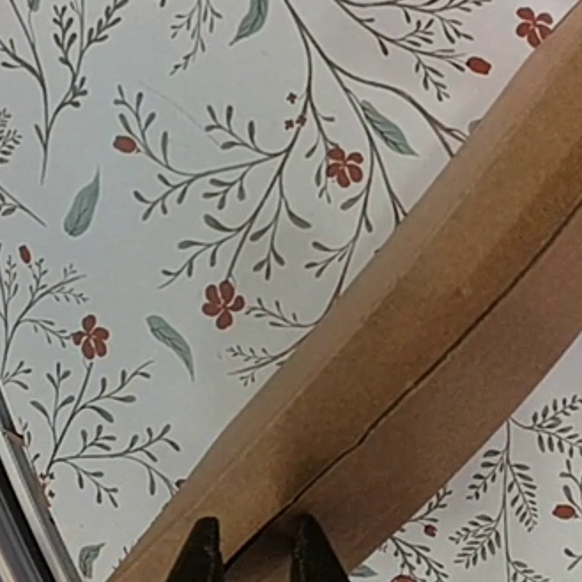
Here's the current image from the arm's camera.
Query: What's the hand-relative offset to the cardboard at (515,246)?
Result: 4.3 centimeters to the right, 4.5 centimeters up, 2.1 centimeters forward
